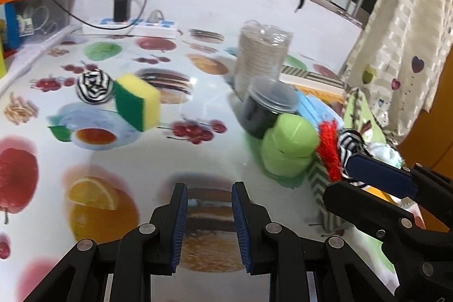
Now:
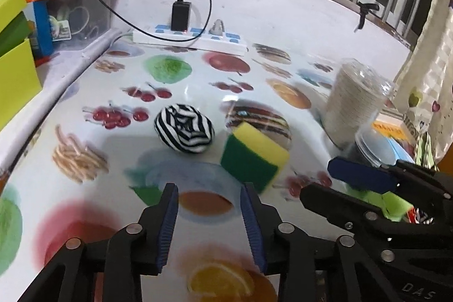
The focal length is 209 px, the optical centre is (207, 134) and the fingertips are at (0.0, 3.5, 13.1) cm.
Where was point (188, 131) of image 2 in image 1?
[96, 87]
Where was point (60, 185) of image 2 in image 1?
[4, 127]
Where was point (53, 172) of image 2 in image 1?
[2, 120]
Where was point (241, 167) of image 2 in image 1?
[125, 109]
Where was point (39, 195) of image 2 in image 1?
out of view
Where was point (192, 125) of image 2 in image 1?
[96, 81]
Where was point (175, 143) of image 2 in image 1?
[85, 96]
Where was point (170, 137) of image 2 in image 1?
[82, 92]
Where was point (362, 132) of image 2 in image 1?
[256, 81]
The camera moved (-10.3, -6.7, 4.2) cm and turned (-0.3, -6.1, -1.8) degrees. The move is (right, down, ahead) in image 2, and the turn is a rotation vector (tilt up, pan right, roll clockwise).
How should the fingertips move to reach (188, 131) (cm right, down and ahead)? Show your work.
Same point in image 1: (96, 87)
Lens distortion: too large to triangulate
Estimated depth ~ 21.4 cm
Right of the camera = (x - centre x) * depth / focal length = (188 - 207) * 21.4 / 209 = -1.9 cm
Down from the camera = (y - centre y) * depth / focal length = (131 - 134) * 21.4 / 209 = -0.3 cm
Offset = (right, down, depth) - fingertips = (-1.9, -0.3, 21.4) - (0.0, 3.5, 13.1) = (-1.9, -3.8, 8.3) cm
Between the fingers? no
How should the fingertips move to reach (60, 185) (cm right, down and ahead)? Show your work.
Same point in image 1: (4, 127)
Lens distortion: too large to triangulate
Estimated depth ~ 15.9 cm
Right of the camera ~ -14.2 cm
Down from the camera ~ 4.8 cm
Offset = (right, down, depth) - fingertips = (-14.2, 4.8, 15.9) - (0.0, 3.5, 13.1) = (-14.2, 1.3, 2.8) cm
Between the fingers? no
